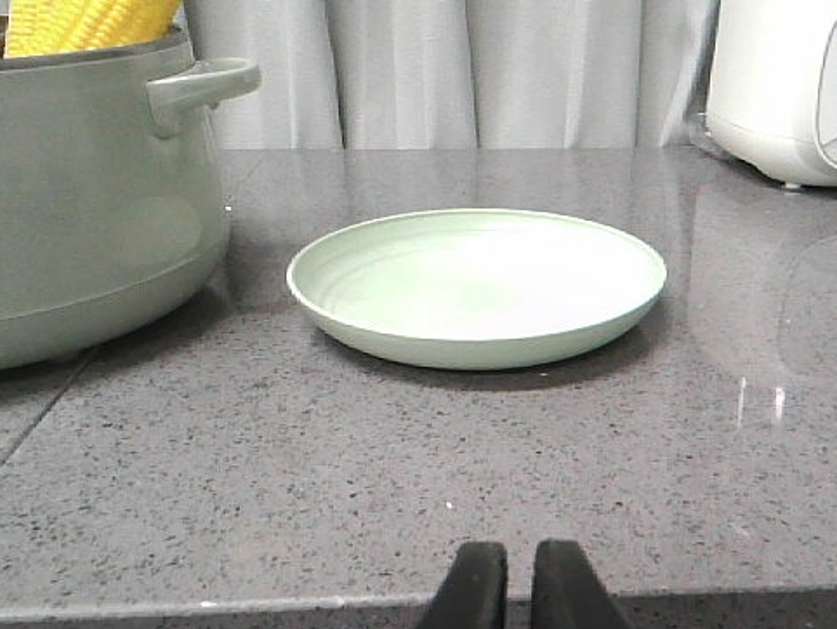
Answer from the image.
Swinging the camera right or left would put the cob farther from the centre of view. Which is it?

Right.

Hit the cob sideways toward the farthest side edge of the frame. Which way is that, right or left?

Right.

